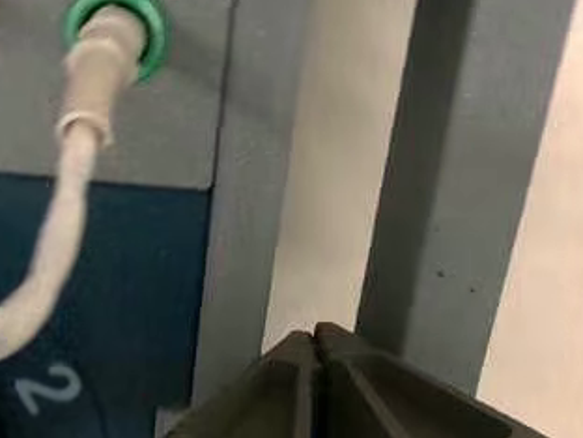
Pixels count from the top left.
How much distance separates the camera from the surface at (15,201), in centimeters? Approx. 11.1 centimeters.
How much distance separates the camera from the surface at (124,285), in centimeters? Approx. 11.7 centimeters.
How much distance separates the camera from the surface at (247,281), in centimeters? Approx. 11.9 centimeters.
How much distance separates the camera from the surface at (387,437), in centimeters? Approx. 9.2 centimeters.
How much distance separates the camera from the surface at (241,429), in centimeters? Approx. 9.4 centimeters.
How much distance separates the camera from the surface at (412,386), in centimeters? Approx. 10.7 centimeters.
